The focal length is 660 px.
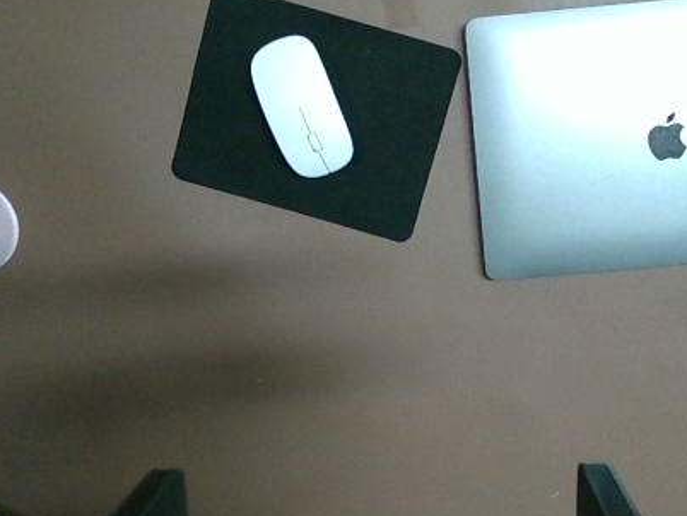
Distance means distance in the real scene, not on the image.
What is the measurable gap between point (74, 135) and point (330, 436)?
334 millimetres

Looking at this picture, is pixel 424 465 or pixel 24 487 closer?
pixel 424 465

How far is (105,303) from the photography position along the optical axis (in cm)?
59.9

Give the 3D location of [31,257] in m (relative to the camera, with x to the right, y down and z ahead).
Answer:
(-0.264, -0.002, 0.601)

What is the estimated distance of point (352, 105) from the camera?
1.749 feet

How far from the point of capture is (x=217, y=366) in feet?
1.954

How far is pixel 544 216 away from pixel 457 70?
0.447 feet

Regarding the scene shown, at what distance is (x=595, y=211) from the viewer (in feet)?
1.687

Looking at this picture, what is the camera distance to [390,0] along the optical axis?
0.514m

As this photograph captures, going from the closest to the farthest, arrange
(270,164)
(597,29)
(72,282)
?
1. (597,29)
2. (270,164)
3. (72,282)

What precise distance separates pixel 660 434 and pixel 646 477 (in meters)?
0.041

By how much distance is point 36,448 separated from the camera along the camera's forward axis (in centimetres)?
63.7

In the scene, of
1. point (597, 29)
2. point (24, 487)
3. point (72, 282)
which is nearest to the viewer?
point (597, 29)

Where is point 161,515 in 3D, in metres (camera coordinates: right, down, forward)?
(-0.037, 0.053, 0.145)

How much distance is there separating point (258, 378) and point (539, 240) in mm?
268

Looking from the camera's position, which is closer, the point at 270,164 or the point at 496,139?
the point at 496,139

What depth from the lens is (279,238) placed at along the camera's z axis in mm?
565

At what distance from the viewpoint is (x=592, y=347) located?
1.780ft

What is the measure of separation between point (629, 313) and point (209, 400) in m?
0.370

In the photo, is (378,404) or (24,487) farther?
(24,487)

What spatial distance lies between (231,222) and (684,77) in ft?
1.262

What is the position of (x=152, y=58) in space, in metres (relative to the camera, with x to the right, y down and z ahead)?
(-0.152, -0.162, 0.552)

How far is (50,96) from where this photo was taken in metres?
0.571
